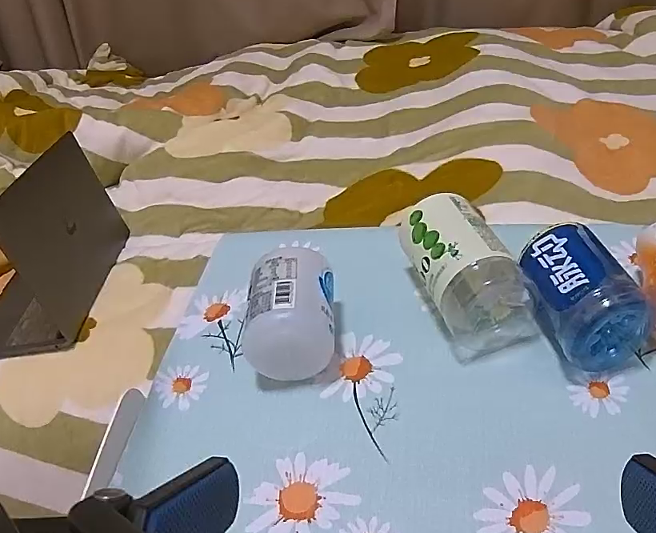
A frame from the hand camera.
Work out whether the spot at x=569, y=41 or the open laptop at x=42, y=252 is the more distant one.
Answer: The spot at x=569, y=41.
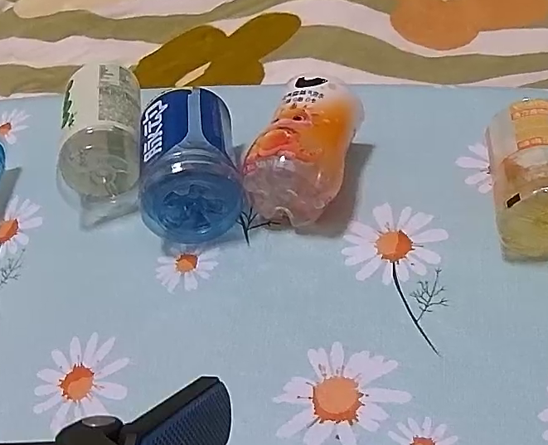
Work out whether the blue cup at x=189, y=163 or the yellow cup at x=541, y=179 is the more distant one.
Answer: The blue cup.
